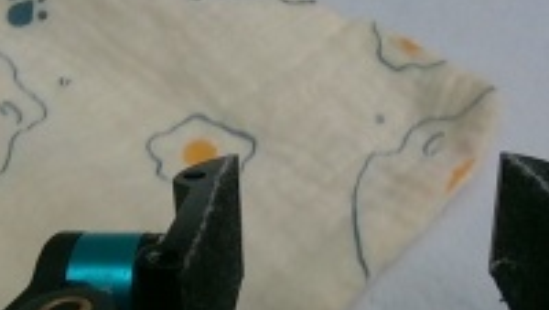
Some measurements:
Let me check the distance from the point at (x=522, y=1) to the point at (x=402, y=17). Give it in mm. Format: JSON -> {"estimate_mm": 53}
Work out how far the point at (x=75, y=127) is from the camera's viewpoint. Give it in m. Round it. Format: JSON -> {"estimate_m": 0.18}
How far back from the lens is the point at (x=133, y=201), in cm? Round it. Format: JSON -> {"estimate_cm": 16}
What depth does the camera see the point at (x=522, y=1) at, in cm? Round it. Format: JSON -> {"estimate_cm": 23}
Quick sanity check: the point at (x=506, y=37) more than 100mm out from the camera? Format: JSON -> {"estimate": true}
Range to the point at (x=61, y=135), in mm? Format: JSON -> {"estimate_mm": 175}
